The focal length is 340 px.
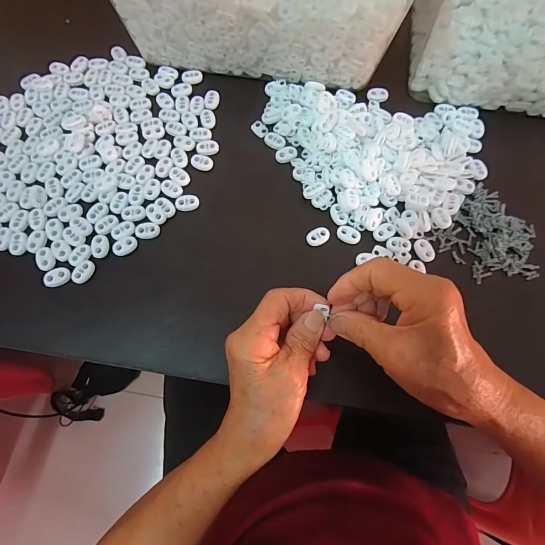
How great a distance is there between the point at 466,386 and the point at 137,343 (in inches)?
9.71

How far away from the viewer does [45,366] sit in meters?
1.002

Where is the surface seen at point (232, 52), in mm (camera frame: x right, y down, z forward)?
(-42, -225, 347)

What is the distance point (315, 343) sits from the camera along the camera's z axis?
0.823ft

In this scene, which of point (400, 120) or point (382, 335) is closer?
point (382, 335)

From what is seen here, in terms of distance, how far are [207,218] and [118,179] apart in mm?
96

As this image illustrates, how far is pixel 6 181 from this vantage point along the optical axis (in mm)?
328

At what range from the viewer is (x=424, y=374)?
0.658 ft

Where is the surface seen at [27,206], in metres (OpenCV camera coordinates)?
(-0.235, -0.063, 0.322)

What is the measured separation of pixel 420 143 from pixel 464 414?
0.265 meters

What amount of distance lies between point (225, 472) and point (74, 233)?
0.245 m

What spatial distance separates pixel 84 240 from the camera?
0.315 m

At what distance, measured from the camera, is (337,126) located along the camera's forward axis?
0.338 metres

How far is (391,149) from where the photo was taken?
0.335 metres

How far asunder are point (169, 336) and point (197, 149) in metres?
0.188

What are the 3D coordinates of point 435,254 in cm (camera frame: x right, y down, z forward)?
(15.3, -1.7, 32.2)

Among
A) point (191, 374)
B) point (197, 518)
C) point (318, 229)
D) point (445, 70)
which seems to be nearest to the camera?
point (197, 518)

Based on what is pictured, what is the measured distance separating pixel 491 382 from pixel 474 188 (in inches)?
8.43

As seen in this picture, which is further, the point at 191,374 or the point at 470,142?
the point at 470,142

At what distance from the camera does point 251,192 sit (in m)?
0.339

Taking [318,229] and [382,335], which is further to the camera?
[318,229]

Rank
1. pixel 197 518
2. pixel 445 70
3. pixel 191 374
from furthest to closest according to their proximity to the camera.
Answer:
pixel 445 70 → pixel 191 374 → pixel 197 518

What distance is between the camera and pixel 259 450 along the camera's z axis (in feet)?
0.720
